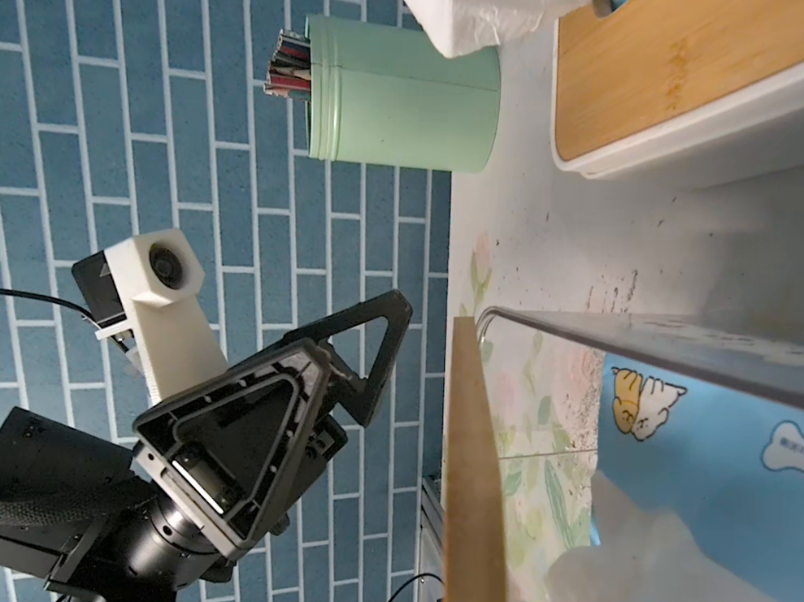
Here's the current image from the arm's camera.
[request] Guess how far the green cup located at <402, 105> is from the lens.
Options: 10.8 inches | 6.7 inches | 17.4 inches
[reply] 17.4 inches
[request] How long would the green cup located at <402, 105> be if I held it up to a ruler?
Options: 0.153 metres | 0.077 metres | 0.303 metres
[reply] 0.153 metres
